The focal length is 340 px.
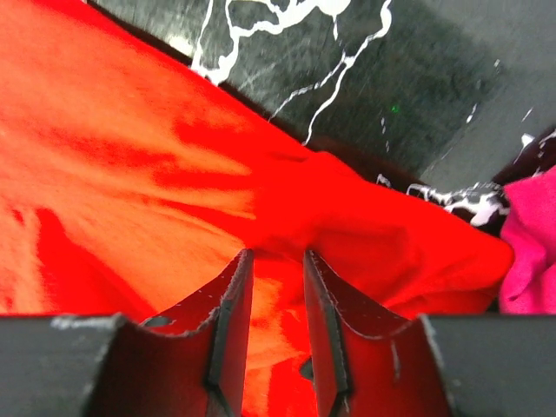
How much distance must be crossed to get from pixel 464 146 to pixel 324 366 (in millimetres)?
96

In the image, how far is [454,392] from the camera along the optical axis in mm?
30

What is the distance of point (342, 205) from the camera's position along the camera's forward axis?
13.0 centimetres

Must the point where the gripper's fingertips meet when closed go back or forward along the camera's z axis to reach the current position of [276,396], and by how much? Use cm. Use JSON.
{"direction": "forward", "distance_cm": 2.9}

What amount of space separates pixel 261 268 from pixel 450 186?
0.08 meters

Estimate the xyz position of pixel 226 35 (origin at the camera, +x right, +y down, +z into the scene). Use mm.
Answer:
(-20, -65, 125)

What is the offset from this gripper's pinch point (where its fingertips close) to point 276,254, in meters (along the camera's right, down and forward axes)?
(0.000, -0.001, -0.004)

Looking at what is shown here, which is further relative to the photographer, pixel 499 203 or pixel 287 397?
pixel 287 397

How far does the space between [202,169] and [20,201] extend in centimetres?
8.8

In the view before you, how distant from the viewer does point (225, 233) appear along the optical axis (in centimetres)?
14.1

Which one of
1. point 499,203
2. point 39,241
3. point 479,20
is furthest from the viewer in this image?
point 39,241

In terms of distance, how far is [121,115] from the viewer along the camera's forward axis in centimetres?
12.8

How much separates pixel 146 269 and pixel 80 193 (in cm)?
4.3

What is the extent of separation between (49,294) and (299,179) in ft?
0.43

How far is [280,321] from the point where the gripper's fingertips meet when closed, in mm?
30

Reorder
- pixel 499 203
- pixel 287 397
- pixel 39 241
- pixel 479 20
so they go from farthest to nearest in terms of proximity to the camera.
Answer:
pixel 287 397 > pixel 39 241 > pixel 499 203 > pixel 479 20

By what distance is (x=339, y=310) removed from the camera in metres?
0.08

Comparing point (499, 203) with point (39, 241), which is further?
point (39, 241)

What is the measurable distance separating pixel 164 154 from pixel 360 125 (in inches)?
3.00

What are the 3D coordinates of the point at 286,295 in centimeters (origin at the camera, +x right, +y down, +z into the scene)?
(0.2, 3.7, 15.0)

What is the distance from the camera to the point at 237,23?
0.12 meters

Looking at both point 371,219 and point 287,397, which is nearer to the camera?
point 371,219

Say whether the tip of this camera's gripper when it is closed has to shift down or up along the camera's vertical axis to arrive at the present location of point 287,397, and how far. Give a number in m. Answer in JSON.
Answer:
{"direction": "down", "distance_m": 0.078}

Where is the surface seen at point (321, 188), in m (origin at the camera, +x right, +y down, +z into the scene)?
(0.015, -0.009, 0.130)

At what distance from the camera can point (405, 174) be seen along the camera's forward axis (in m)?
0.14

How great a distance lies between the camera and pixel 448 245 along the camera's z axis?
13.0 cm

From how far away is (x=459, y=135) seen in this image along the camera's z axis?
4.94 inches
